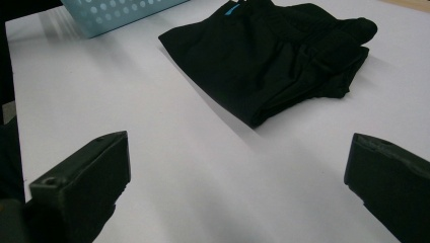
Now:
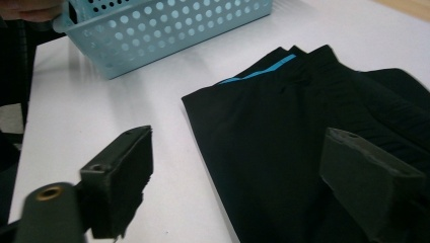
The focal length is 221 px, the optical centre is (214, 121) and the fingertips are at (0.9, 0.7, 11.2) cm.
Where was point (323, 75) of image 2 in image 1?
[260, 8]
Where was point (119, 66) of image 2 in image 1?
[97, 25]
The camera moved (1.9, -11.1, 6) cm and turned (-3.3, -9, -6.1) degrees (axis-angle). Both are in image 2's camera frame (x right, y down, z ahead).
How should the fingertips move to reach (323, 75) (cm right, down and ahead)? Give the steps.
In image 1: (260, 8)
Lens distortion: small
Without the rotation = (260, 8) rotated by (3.3, 9, 6.1) degrees = (314, -7)
Parallax in y = -7 - 75 = -82 px
Pixels from centre = -7 - 121 = -128 px
Depth = (focal length * move down - pixels from centre * move ahead) / parallax = (221 * (-11.1) - (-128) * 6) / (-82) = (-2453.1 - (-768)) / (-82) = -1685.1 / (-82) = 20.5 cm
Right of the camera = (x - centre x) * depth / focal length = (323 - 214) * 20.5 / 221 = 10.1 cm
Down from the camera = (y - centre y) * depth / focal length = (75 - 121) * 20.5 / 221 = -4.3 cm
Offset = (right, down, depth) - fingertips = (10.1, -4.3, 20.5) - (0.9, 0.7, 11.2) = (9.2, -5.0, 9.3) cm
Between the fingers? no
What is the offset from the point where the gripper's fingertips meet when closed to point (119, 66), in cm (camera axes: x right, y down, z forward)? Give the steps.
In image 1: (97, 25)
Lens distortion: small
Without the rotation = (97, 25) rotated by (3.3, 9, 6.1) degrees = (147, 6)
Parallax in y = 6 - 66 = -60 px
Pixels from centre = 6 - 121 = -115 px
Depth = (focal length * move down - pixels from centre * move ahead) / parallax = (221 * (-11.1) - (-115) * 6) / (-60) = (-2453.1 - (-690)) / (-60) = -1763.1 / (-60) = 29.4 cm
Right of the camera = (x - centre x) * depth / focal length = (119 - 214) * 29.4 / 221 = -12.6 cm
Down from the camera = (y - centre y) * depth / focal length = (66 - 121) * 29.4 / 221 = -7.3 cm
Offset = (right, down, depth) - fingertips = (-12.6, -7.3, 29.4) - (0.9, 0.7, 11.2) = (-13.5, -8.0, 18.2) cm
Between the fingers? no
